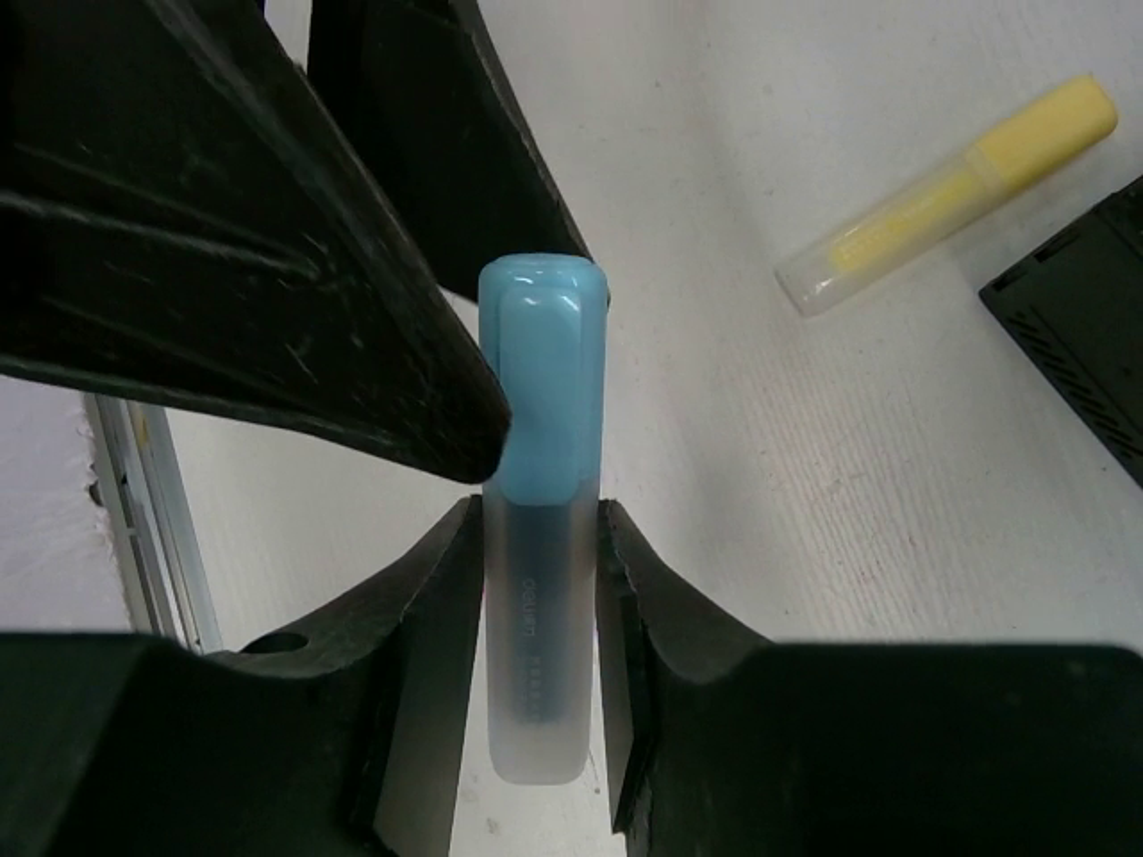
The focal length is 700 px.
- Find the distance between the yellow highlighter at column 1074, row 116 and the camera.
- 231mm
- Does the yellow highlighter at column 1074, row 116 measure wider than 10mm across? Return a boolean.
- True
